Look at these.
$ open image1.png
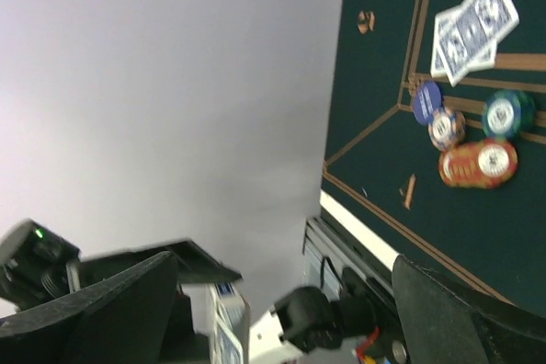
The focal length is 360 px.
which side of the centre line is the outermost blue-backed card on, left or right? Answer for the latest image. right
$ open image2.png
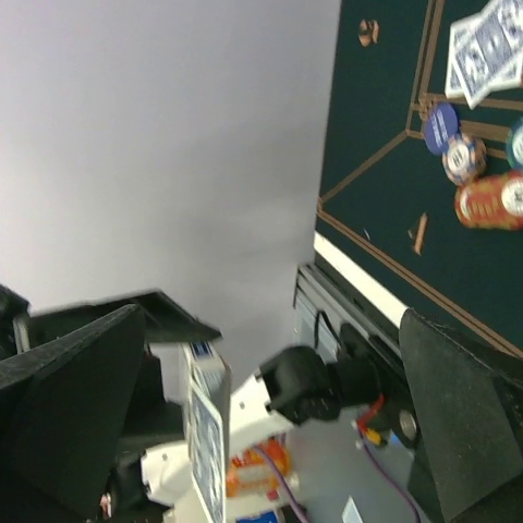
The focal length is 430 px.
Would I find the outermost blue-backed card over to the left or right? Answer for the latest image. right
